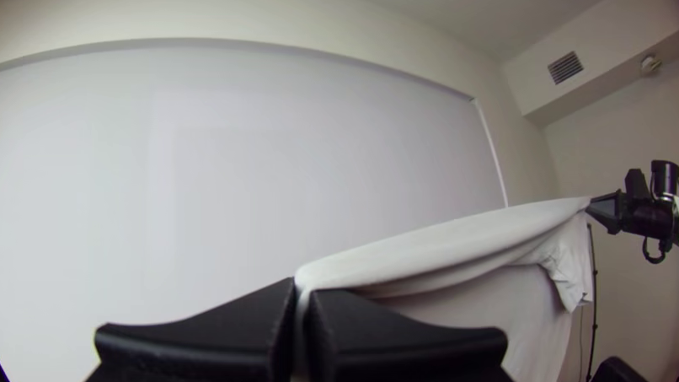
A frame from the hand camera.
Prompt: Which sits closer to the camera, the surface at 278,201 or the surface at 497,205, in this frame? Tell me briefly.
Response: Should be the surface at 278,201.

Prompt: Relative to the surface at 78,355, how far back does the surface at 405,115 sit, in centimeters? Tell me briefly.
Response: by 55.8cm

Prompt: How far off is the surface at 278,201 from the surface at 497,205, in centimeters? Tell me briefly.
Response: It comes to 83.1cm.

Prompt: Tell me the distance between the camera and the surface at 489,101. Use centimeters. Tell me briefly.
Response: 119.6cm from the camera.

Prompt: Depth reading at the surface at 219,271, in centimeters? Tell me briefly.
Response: The surface at 219,271 sits about 51.9cm away.

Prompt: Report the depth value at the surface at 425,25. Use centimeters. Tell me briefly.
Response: Roughly 114.1cm.

